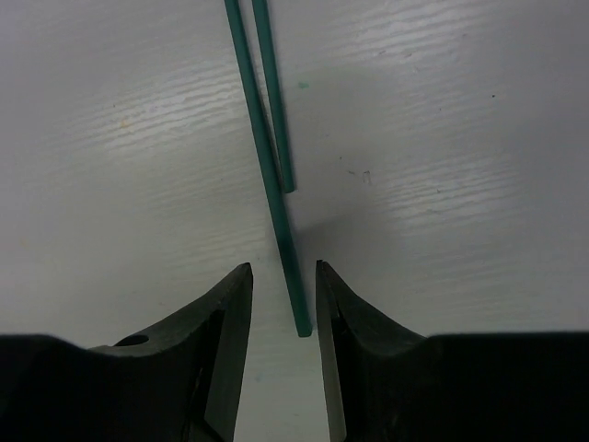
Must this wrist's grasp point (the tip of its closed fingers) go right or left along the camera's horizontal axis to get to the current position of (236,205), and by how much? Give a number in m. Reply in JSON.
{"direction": "left", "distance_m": 0.023}

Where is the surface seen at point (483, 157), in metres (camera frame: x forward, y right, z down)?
(0.149, 0.077, -0.027)

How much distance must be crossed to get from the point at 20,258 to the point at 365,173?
0.186 m

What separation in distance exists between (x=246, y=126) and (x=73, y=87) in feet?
0.260

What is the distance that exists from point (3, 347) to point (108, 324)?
0.190 m

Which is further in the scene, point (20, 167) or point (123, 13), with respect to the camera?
point (20, 167)

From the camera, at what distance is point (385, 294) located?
0.573ft

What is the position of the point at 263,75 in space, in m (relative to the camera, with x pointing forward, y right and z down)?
(0.148, -0.013, -0.060)

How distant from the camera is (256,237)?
0.173 m

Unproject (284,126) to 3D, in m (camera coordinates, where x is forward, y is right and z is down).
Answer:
(0.154, -0.005, -0.041)

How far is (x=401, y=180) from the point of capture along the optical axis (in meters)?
0.156

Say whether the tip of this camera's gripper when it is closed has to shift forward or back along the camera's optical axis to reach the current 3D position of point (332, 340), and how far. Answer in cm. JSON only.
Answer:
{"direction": "back", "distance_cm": 7.0}

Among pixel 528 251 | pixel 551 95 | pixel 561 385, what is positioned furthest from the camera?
pixel 528 251

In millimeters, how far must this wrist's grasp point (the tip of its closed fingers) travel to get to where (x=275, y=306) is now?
42

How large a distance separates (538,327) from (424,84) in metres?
0.126

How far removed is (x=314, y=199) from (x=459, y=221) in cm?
6.4

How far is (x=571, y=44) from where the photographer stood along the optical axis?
13.2 centimetres

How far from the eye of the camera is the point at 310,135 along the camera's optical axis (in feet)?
0.505

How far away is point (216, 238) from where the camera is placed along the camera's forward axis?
176 mm

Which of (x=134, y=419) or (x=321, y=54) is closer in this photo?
(x=134, y=419)

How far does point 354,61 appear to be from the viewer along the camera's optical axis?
0.466 ft

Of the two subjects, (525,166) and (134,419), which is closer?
(134,419)

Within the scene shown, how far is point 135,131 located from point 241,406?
6.31 inches

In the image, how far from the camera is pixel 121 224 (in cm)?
17.9

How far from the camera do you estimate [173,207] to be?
6.79 inches

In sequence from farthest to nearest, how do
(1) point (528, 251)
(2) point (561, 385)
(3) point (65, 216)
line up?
1. (3) point (65, 216)
2. (1) point (528, 251)
3. (2) point (561, 385)

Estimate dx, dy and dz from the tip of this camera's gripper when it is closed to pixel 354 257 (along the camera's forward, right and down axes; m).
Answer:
(0.021, 0.032, -0.004)
